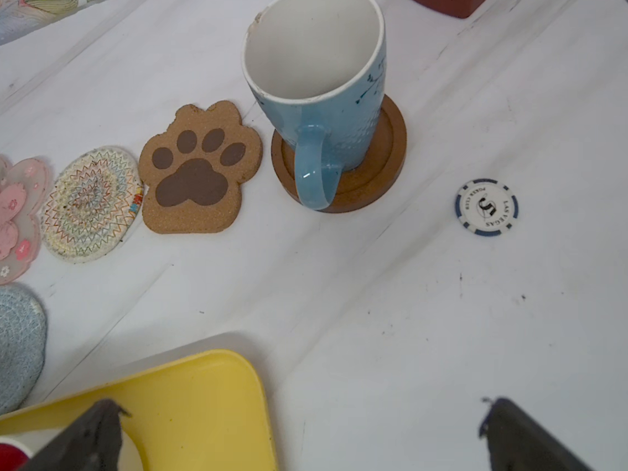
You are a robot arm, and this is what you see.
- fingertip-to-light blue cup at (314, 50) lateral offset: 1.4cm to the right
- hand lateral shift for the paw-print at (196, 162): 8.7cm to the left
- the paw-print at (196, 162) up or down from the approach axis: down
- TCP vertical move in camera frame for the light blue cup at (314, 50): up
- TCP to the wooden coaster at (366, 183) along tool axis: 19.6cm
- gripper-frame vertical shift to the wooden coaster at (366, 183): 2.3cm down
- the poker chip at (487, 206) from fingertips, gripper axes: 13.5cm to the right, then 2.9cm down, then 17.0cm forward
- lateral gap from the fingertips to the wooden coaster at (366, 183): 5.4cm to the right
